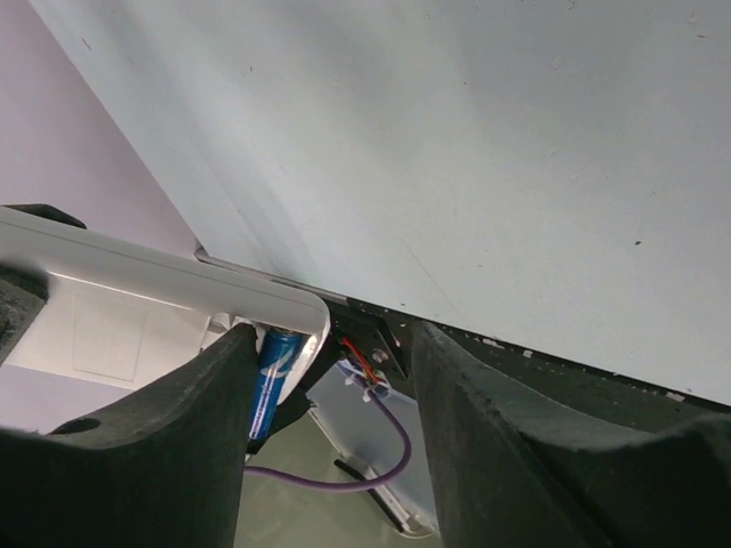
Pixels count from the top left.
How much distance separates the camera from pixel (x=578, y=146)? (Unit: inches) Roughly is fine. 7 inches
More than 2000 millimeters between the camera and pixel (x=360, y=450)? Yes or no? no
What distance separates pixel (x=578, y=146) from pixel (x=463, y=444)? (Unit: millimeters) 132 millimeters
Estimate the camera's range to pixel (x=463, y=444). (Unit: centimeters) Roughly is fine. 10 centimeters
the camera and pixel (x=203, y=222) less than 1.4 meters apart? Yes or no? yes
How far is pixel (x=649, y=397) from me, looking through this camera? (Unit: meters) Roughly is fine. 0.24 meters
